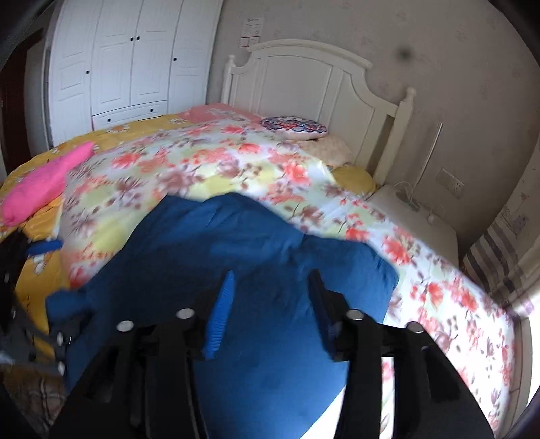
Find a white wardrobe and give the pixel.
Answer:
[128, 61]

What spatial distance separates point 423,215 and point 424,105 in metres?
0.568

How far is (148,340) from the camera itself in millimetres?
61

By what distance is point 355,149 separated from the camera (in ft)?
3.530

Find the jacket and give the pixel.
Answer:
(253, 270)

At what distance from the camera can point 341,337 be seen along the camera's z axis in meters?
0.070

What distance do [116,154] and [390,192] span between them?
3.736ft

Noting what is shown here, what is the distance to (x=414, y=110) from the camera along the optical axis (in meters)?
0.767

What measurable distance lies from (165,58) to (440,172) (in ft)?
7.740

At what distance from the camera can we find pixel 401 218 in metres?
0.770

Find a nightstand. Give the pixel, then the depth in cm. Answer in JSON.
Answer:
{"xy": [412, 216], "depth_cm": 80.5}

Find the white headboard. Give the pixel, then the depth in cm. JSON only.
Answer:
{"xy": [304, 78], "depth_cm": 109.4}

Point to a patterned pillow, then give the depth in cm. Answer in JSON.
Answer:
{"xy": [294, 128], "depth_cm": 93.1}

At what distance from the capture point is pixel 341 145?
1.055m

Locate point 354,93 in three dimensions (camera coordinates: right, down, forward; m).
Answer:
(0.464, -0.728, 0.934)

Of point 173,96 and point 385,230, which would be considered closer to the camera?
point 385,230

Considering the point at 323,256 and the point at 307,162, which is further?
the point at 307,162

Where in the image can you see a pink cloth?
(44,182)

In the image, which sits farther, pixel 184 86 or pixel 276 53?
pixel 184 86

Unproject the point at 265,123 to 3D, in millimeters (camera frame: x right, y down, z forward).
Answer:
(-35, -534, 1024)

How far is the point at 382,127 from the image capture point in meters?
0.918

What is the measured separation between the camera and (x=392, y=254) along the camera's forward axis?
359 millimetres

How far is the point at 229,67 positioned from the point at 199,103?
61.0cm
